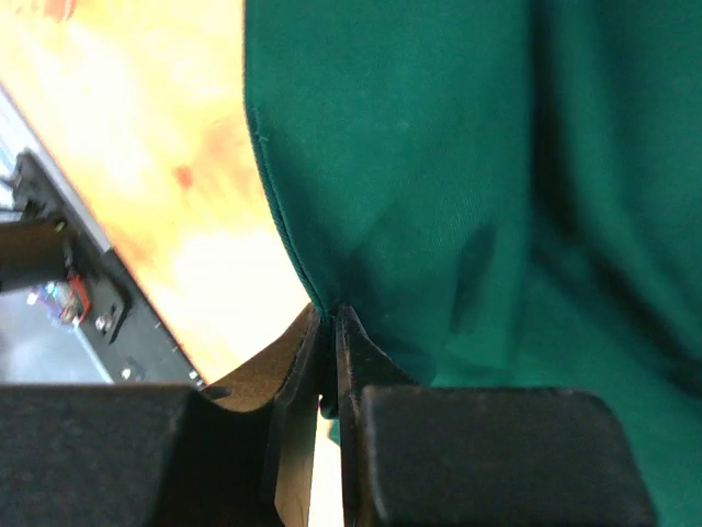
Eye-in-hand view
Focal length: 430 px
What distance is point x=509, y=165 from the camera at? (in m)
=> Seen from the camera, point x=509, y=165 lies at a depth of 0.159 m.
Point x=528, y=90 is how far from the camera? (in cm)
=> Looking through the camera, point x=528, y=90 is about 15.7 cm away.
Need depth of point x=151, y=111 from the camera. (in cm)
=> Point x=151, y=111 is at a depth of 29.4 cm.
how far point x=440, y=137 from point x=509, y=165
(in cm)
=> As the crow flies, point x=440, y=137 to point x=509, y=165 is 4.0 cm.
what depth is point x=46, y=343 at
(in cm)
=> Point x=46, y=343 appears at a camera distance of 49.6 cm.
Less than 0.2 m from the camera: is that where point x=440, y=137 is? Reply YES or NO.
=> YES.
